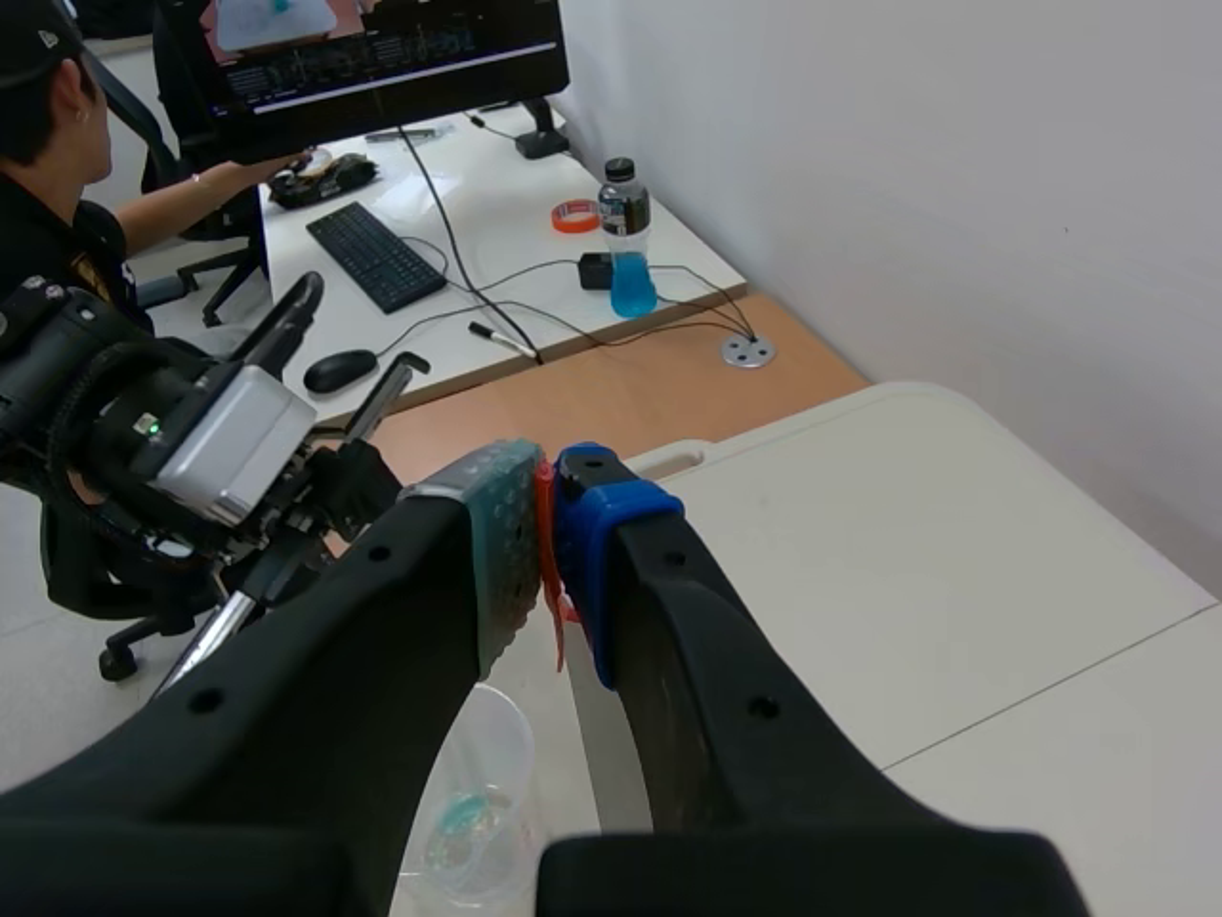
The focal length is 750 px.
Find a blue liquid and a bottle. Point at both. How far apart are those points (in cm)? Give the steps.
Blue liquid: pixel (634, 295), depth ≈ 109.6 cm
Bottle: pixel (625, 211), depth ≈ 98.8 cm
Gap in the image plane ≈ 9.0 cm
Depth gap = 109.6 - 98.8 = 10.8 cm
Straight-line distance = sqrt(gap in the image plane^2 + depth gap^2) = sqrt(9.0^2 + 10.8^2) = 14.1 cm
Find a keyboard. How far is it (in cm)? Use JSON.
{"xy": [396, 277], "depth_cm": 122.6}
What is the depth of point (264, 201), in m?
1.547
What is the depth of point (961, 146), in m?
0.691
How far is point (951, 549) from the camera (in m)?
0.501
